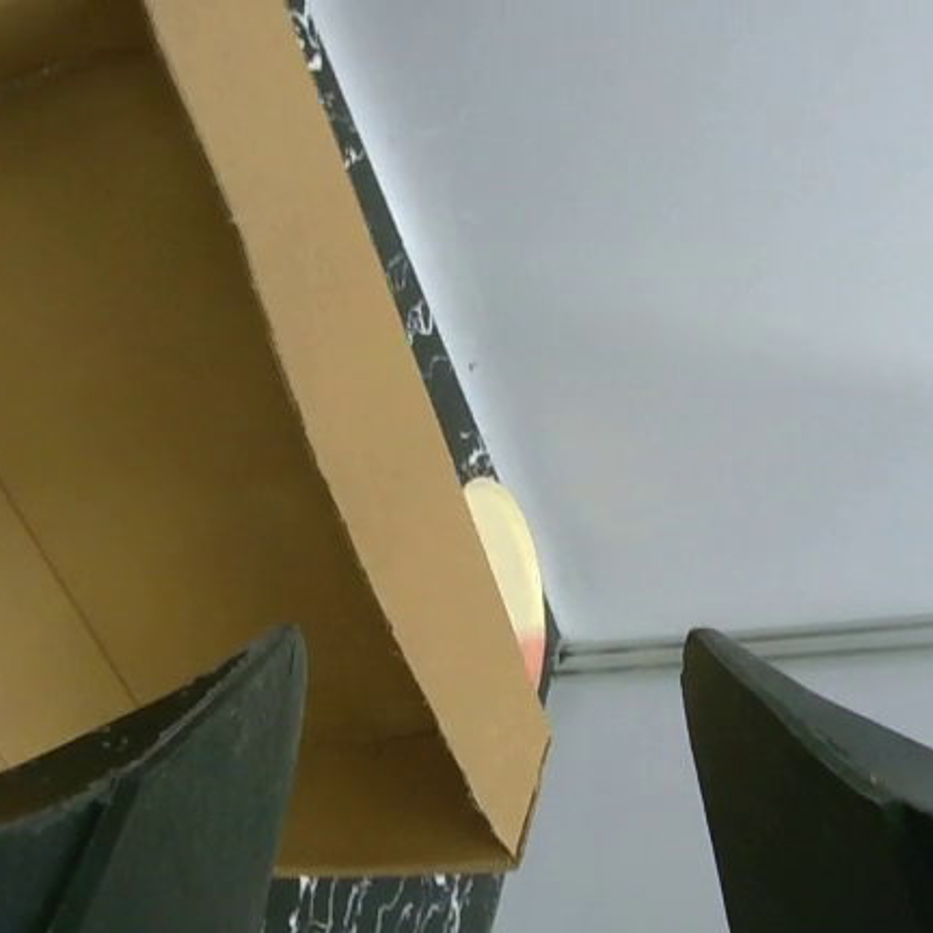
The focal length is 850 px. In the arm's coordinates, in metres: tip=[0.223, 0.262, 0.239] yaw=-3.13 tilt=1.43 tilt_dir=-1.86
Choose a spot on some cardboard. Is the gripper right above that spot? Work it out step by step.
Cardboard: pixel (117, 426)
Spot straight below the gripper: left of the image
Error right in the image ≈ 0.046 m
Error up in the image ≈ 0.104 m
Image right, in the arm's axes = (cos(yaw), sin(yaw)) = (cos(-3.13), sin(-3.13)) = (-1.000, -0.012)
Image up, in the arm's axes = (-sin(yaw), cos(yaw)) = (0.012, -1.000)
Move = error right * image right + error up * image up = 0.046 * (-1.000, -0.012) + 0.104 * (0.012, -1.000) = (-0.045, -0.105) m
New position = tip + move = (0.223, 0.262) + (-0.045, -0.105) = (0.178, 0.157) m
Length of the move = sqrt((-0.045)^2 + (-0.105)^2) = 0.114 m
Lined up (within 0.02 m)? 0.114 >= 0.02, so no
